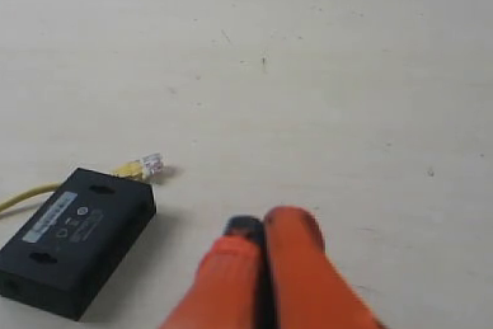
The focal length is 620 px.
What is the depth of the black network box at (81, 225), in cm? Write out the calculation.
True size ≈ 8.8 cm
Edge pixels: (24, 303), (118, 175)
Apparent size = sqrt((118 - 24)^2 + (303 - 175)^2) = 159 px
Depth = focal length * true size / apparent size = 620 * 8.8 / 159 = 34.3 cm
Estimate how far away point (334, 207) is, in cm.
38.7
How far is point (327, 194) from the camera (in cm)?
39.7
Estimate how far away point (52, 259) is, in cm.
33.4
